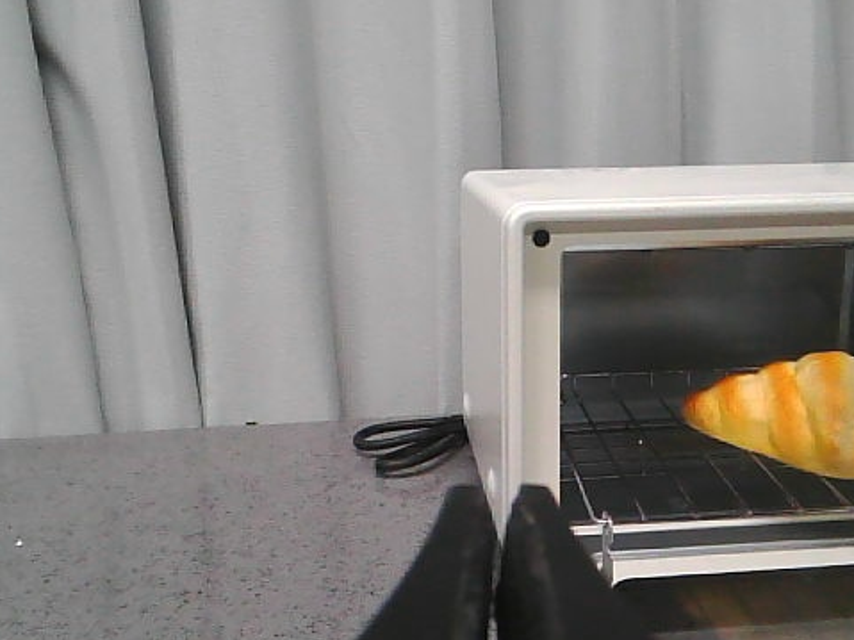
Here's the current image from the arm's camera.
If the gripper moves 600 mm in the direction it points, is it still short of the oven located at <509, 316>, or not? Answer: no
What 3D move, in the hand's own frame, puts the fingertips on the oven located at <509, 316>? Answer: 9 mm right / 75 mm down / 272 mm forward
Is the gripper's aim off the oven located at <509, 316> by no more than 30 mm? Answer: no
